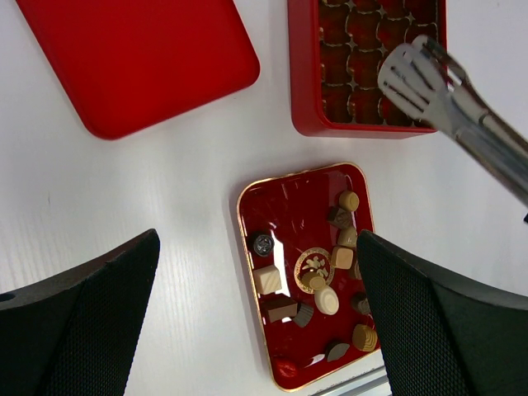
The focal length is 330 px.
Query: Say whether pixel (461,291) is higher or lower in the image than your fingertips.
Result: In the image, pixel (461,291) appears lower than the fingertips.
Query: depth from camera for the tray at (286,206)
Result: 37.0 cm, roughly.
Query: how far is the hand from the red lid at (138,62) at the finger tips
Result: The gap is 24.8 cm.
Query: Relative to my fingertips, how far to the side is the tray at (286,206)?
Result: 3.0 cm right or so.
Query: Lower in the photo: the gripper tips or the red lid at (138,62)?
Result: The gripper tips are lower in the photo.
